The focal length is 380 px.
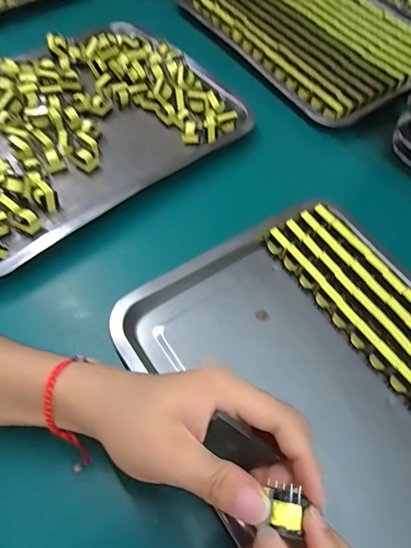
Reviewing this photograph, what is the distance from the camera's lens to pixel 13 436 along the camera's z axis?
0.297 metres

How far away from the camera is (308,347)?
35.7cm

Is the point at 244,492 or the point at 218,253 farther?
the point at 218,253

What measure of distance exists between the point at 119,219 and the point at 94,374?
0.197 meters

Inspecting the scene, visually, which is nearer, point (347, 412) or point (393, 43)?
point (347, 412)

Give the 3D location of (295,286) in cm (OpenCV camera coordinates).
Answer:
(9.1, 1.3, 38.4)

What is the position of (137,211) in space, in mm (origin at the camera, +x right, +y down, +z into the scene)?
(-71, -65, 410)

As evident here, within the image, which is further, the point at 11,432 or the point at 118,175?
the point at 118,175

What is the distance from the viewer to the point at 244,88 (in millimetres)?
601

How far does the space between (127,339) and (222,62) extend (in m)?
0.492

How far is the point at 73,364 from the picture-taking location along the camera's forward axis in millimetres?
246

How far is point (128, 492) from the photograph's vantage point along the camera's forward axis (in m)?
0.304

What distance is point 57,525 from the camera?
287 mm

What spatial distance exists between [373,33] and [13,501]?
73.5cm

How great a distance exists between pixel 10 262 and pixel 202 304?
0.177 m

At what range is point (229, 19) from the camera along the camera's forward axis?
59.3 cm

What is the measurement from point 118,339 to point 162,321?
0.046 m

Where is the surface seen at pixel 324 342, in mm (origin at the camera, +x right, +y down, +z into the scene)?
(112, 65, 357)

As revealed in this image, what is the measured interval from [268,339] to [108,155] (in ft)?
0.933

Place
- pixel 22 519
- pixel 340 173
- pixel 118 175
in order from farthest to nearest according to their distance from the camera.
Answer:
pixel 340 173
pixel 118 175
pixel 22 519

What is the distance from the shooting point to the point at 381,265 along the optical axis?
14.90 inches

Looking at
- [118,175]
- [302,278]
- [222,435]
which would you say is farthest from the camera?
[118,175]

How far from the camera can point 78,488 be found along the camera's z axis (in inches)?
11.83
